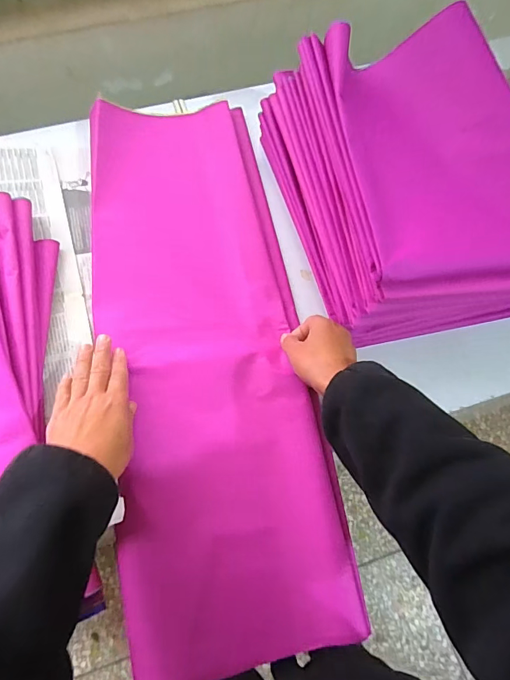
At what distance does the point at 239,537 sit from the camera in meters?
0.439

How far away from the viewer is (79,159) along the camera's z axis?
1.946ft

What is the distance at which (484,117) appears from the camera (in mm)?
463

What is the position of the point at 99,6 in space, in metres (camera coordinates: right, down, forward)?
(-0.221, -0.474, 0.582)

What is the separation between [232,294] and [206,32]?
42.3cm

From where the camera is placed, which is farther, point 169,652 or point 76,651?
point 76,651

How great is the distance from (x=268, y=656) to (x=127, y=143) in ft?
2.041

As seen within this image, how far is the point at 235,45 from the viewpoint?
2.141ft

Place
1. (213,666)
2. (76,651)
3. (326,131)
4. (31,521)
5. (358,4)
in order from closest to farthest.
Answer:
(31,521) → (213,666) → (326,131) → (358,4) → (76,651)

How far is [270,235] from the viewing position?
568 millimetres

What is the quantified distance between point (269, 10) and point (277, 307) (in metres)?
0.456

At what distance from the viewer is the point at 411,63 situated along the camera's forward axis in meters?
0.509

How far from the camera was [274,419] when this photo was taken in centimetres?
47.6

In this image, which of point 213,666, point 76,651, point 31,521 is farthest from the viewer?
point 76,651

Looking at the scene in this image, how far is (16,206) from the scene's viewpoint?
1.630 feet

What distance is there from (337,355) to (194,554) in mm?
251

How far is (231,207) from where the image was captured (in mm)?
570

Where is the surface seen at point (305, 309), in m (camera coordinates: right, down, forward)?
(0.065, -0.039, 0.536)

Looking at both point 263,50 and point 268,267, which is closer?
point 268,267

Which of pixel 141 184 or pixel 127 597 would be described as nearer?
pixel 127 597

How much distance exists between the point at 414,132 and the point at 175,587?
573 mm

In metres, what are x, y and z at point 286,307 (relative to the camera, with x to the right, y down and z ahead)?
(0.040, -0.042, 0.533)

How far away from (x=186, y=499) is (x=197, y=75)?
65.8 cm
